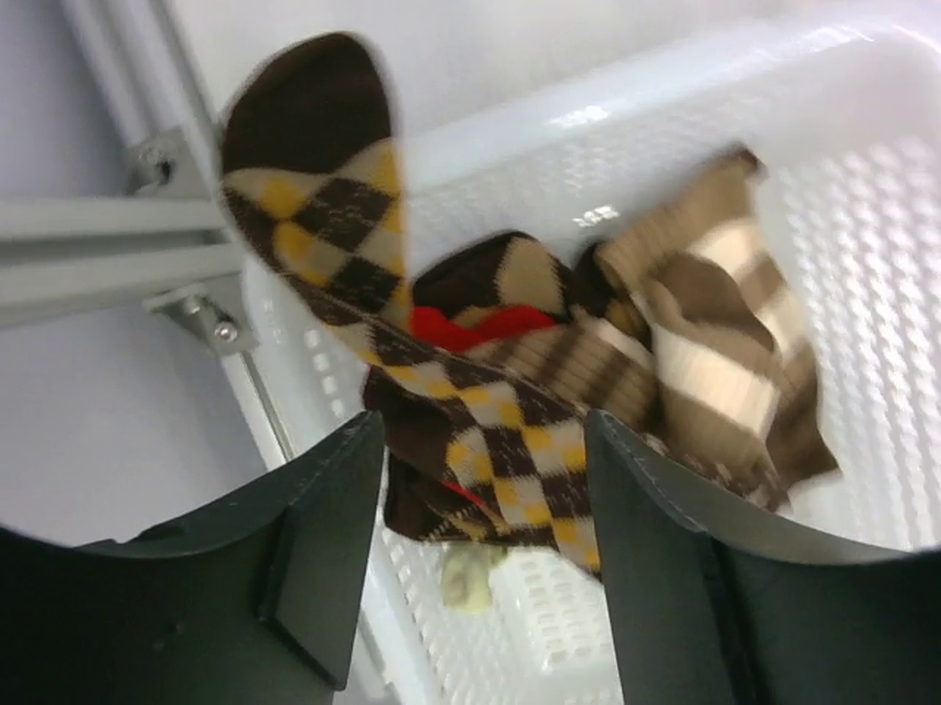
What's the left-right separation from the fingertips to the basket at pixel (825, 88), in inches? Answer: 4.9 in right
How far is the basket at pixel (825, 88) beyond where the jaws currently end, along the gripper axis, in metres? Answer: 0.129 m
